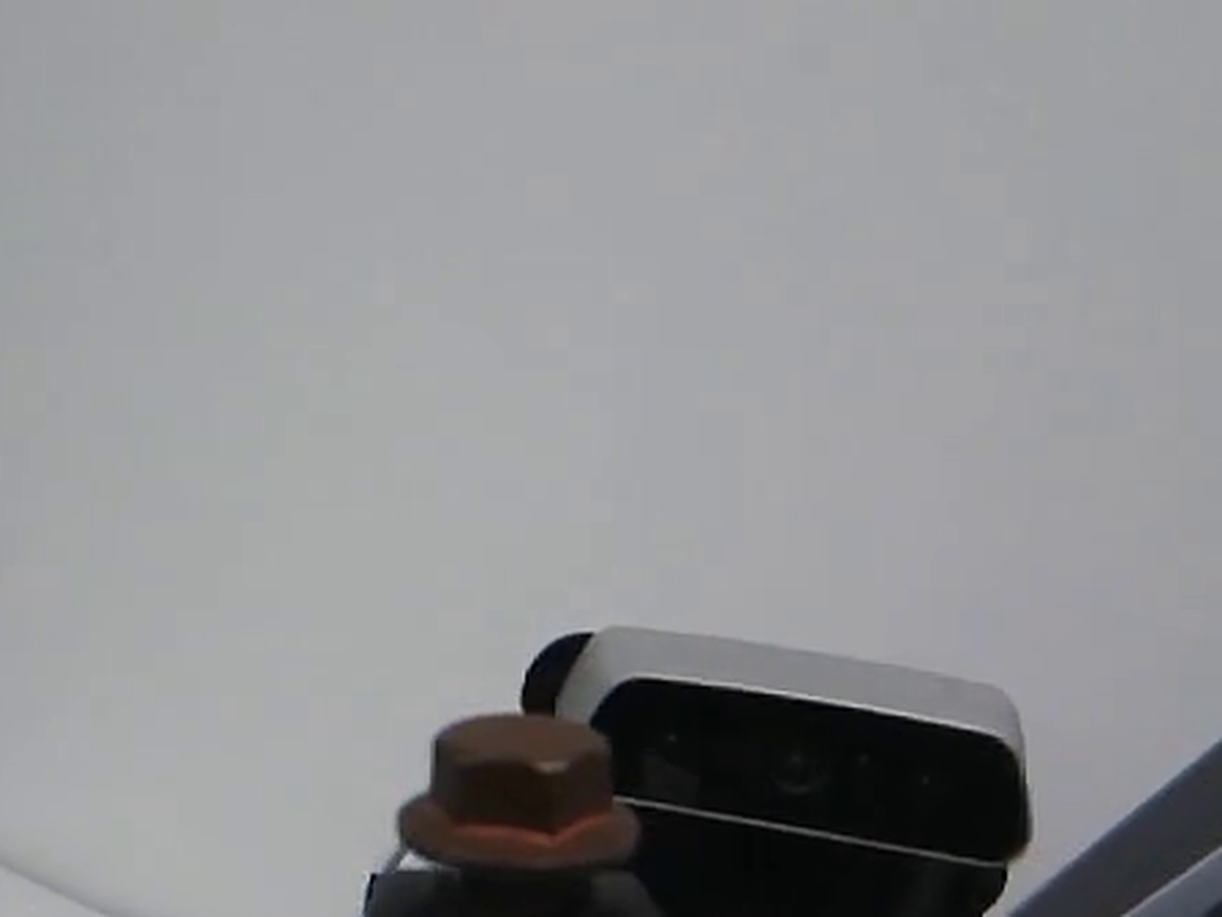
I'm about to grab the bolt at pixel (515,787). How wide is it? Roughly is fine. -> about 16 mm
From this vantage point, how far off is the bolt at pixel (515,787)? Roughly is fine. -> about 105 mm
